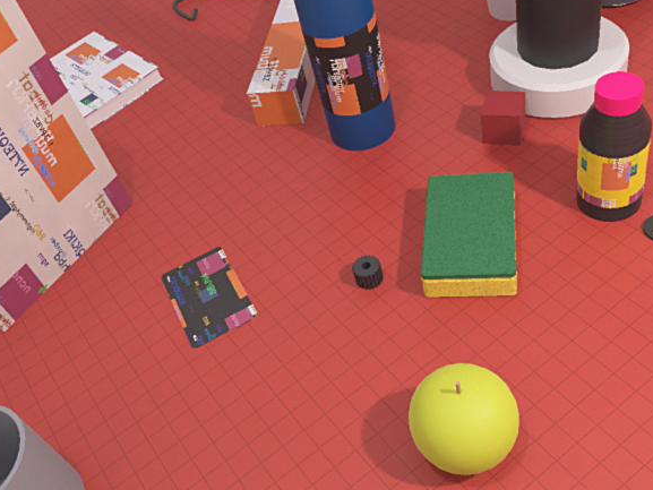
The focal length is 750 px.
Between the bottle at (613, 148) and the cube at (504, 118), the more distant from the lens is the cube.
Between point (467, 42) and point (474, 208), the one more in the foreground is point (474, 208).
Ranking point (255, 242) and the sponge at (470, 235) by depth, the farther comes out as point (255, 242).
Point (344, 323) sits 0.535 m from the camera.
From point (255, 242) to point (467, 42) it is 0.303 m.
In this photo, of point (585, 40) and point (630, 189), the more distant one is point (585, 40).
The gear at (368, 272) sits 0.541 m from the camera.
